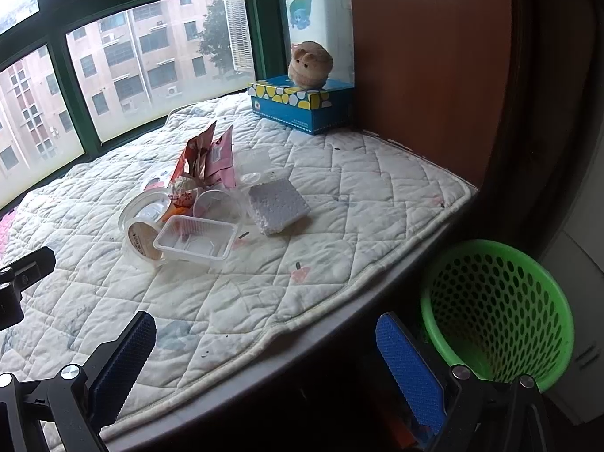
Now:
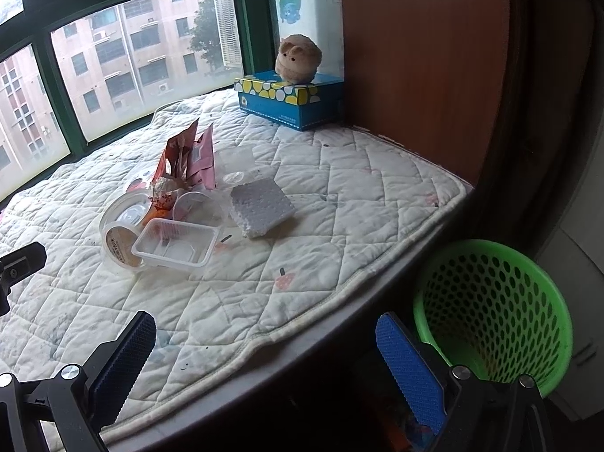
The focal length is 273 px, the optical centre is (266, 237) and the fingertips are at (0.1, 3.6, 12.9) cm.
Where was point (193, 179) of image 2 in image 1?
[211, 179]
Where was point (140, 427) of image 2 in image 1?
[160, 413]
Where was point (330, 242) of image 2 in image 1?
[342, 239]
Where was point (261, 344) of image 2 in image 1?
[279, 332]
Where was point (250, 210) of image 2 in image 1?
[268, 209]
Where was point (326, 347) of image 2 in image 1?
[340, 336]
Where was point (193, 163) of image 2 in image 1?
[213, 163]
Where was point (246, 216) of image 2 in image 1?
[263, 213]
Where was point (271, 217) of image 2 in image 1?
[287, 215]
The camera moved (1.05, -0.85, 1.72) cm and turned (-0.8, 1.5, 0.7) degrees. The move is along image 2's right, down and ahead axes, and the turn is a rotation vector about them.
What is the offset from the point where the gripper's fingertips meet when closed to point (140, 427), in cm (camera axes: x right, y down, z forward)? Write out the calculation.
In image 1: (160, 413)
Lens distortion: too large to triangulate
Depth ≈ 17.1 cm
Right of the camera ≈ -10.6 cm
Down from the camera ≈ 16.1 cm
Offset = (right, down, depth) - fingertips = (-10.6, 16.1, 17.1) - (0.1, 3.6, 12.9) = (-10.7, 12.5, 4.2) cm
Would closing now pinch that exact spot? no
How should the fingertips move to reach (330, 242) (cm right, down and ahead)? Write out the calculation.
In image 1: (342, 239)
Lens distortion: small
With the camera's turn undone = (342, 239) rotated by (0.8, -1.5, -0.7) degrees = (334, 234)
Disparity in y = 234 - 242 = -8 px, too small to triangulate
Depth ≈ 28.6 cm
Right of the camera = (x - centre x) * depth / focal length = (330 - 266) * 28.6 / 273 = 6.7 cm
Down from the camera = (y - centre y) * depth / focal length = (242 - 237) * 28.6 / 273 = 0.5 cm
Offset = (right, down, depth) - fingertips = (6.7, 0.5, 28.6) - (0.1, 3.6, 12.9) = (6.6, -3.1, 15.7) cm
Would closing now pinch that exact spot? no
